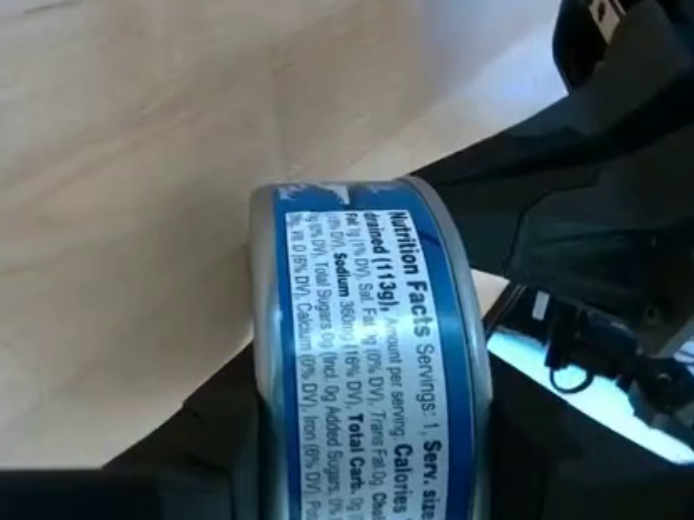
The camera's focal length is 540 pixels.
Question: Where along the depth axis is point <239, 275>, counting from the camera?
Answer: 0.163 m

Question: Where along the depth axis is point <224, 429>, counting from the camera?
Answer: 0.067 m

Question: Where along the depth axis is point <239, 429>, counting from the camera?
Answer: 0.068 m

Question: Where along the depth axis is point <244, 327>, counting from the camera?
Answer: 0.175 m

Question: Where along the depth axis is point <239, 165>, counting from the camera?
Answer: 0.146 m

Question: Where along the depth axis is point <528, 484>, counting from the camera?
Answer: 0.067 m

